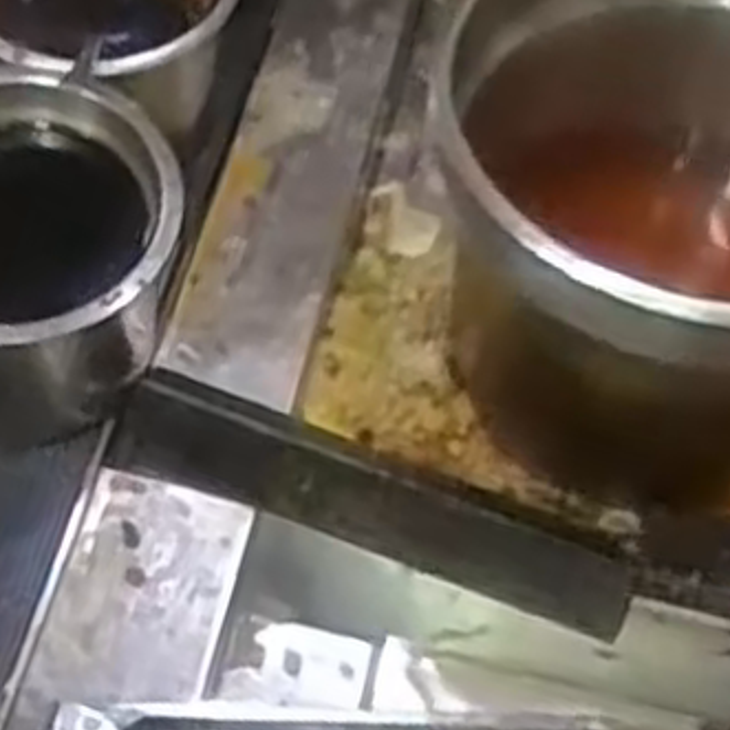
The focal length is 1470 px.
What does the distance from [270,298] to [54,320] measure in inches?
6.72

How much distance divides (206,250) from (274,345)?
0.260ft

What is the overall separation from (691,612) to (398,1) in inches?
16.32

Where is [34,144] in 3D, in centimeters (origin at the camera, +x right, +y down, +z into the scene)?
(-16.4, -10.9, 71.1)

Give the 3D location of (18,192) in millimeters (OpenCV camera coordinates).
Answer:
(-165, -82, 685)

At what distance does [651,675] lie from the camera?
69.3cm

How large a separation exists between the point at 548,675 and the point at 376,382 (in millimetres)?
165

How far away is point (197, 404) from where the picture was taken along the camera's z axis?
0.711 m

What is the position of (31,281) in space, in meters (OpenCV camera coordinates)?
(-0.148, -0.037, 0.640)

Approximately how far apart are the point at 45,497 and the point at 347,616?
6.14 inches

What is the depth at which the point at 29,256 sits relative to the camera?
25.59 inches

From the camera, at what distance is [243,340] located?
74.9cm

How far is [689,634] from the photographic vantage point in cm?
69.3

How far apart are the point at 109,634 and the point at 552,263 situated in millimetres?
266

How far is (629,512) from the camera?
0.740 meters

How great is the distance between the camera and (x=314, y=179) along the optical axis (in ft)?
2.719

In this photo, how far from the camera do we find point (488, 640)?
69.8 cm

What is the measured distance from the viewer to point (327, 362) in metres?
0.755
